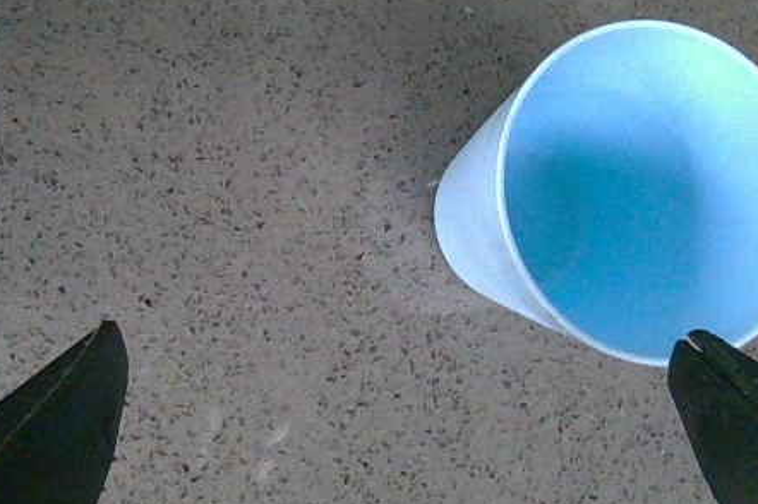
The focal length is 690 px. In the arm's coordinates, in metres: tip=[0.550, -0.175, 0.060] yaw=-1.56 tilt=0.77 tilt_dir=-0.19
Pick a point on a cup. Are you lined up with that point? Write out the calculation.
Cup: at (693, 232)
Going straight down, the gripper lands at: (282, 358)
Gap right in the image ≈ 0.097 m
Gap up in the image ≈ 0.033 m
Image right, in the arm's axes = (cos(yaw), sin(yaw)) = (cos(-1.56), sin(-1.56)) = (0.011, -1.000)
Image up, in the arm's axes = (-sin(yaw), cos(yaw)) = (1.000, 0.011)
Move = gap right · image right + gap up · image up = 0.097 · (0.011, -1.000) + 0.033 · (1.000, 0.011) = (0.034, -0.097) m
Target = tip + move = (0.550, -0.175) + (0.034, -0.097) = (0.584, -0.272) m
Length of the move = √(0.034² + (-0.097)²) = 0.103 m
Lined up (within 0.02 m)? 0.103 ≥ 0.02, so no
